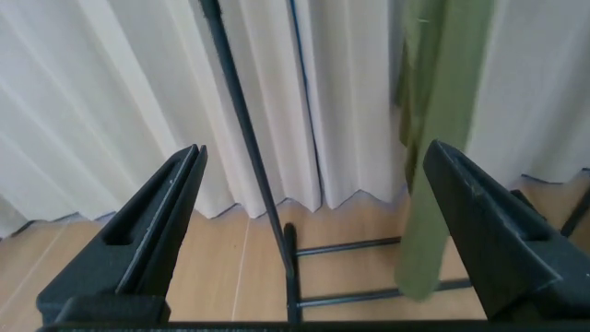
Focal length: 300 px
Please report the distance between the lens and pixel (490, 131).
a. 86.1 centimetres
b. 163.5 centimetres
a
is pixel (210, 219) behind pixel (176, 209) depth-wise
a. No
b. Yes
b
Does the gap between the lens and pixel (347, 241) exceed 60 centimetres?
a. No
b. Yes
b
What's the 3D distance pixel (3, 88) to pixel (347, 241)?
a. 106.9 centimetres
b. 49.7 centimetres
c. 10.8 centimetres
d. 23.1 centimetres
a
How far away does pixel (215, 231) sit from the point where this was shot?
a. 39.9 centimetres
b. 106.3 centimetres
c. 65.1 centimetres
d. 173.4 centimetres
b
